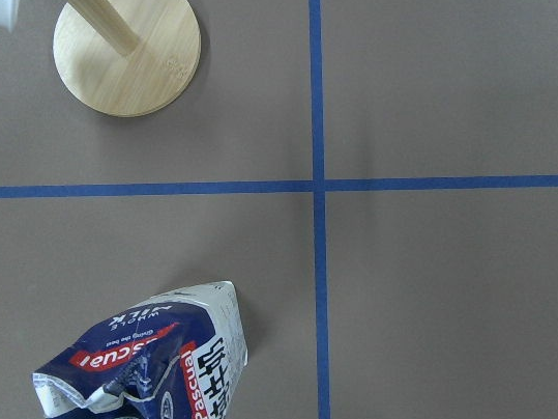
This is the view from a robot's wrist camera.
(1) Depth of point (239, 254) from the viewer?
Solution: 41.4 centimetres
(2) How much distance separates the camera from point (502, 169)?
Solution: 40.8 centimetres
(3) Estimate the distance from the camera to point (544, 105).
Solution: 40.8 centimetres
(4) From point (115, 275), how far is point (442, 415)?
Solution: 30.2 centimetres
(5) Report the depth value at point (468, 99).
Solution: 41.1 centimetres
(6) Estimate how far from the lens point (442, 415) is.
Solution: 40.3 centimetres
